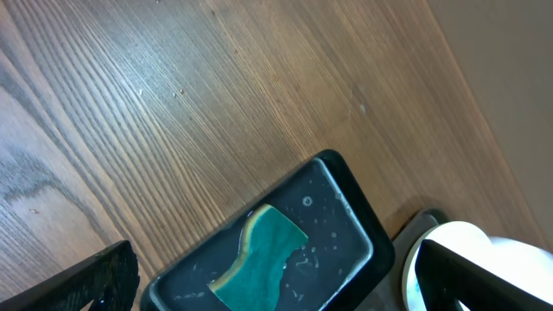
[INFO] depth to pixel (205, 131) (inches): 12.7
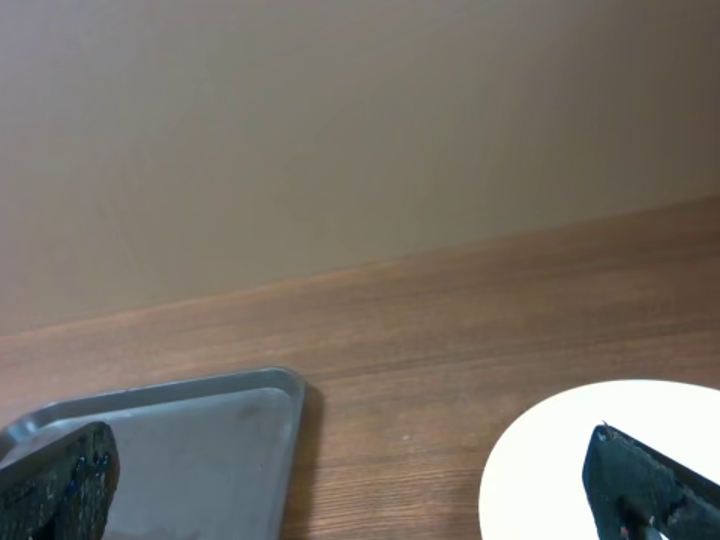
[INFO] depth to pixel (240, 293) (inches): 25.3
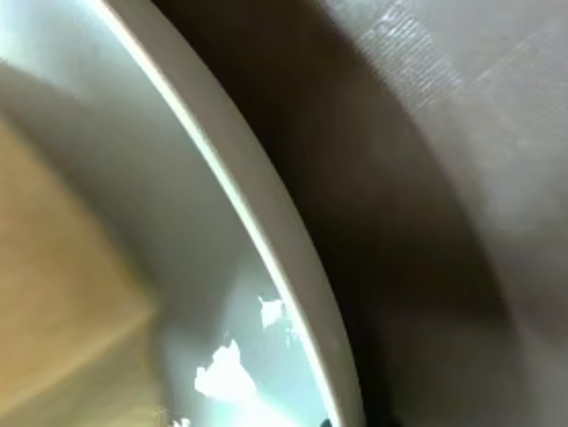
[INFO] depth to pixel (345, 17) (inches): 3.2
